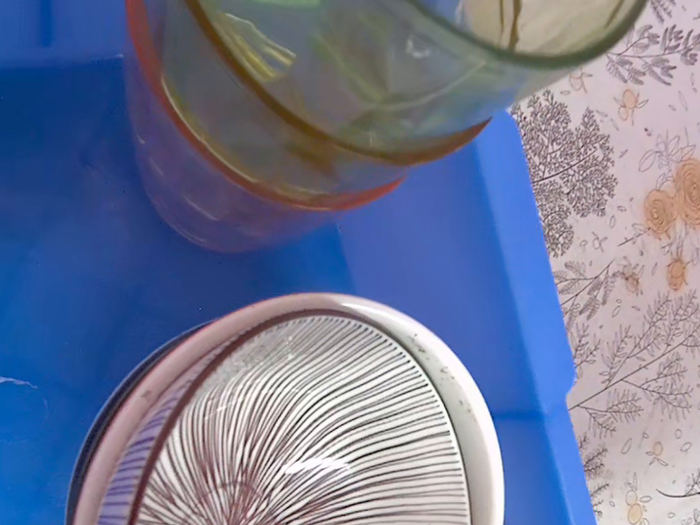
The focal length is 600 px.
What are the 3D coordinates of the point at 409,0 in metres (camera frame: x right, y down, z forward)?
(0.008, -0.031, 0.086)

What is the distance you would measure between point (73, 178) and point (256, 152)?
4.40 inches

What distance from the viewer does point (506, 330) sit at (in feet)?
0.631

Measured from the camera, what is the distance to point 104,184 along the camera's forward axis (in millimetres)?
230

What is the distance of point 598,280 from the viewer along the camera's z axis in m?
0.347

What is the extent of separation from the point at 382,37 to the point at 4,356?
0.566 ft

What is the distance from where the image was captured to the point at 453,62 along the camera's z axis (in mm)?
94

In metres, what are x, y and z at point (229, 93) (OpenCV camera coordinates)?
(-0.023, -0.029, 0.125)

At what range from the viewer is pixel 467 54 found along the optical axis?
0.092 meters

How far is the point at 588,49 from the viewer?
0.101 metres

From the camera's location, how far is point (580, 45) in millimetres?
102

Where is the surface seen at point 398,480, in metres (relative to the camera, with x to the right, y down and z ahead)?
(0.014, 0.059, 0.164)

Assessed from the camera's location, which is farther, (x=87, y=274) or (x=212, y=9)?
(x=87, y=274)

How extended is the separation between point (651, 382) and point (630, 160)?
0.130m

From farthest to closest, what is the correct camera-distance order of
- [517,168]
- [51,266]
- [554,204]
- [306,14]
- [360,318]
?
[554,204] → [51,266] → [517,168] → [360,318] → [306,14]

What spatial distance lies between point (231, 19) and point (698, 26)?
0.422 m

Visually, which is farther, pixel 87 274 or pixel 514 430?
pixel 87 274

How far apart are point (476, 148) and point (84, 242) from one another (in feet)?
0.455

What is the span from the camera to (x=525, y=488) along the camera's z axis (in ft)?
0.647

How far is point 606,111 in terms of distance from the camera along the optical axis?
0.371 m

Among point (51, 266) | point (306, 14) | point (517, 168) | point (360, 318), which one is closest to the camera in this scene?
point (306, 14)

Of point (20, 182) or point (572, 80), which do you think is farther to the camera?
point (572, 80)
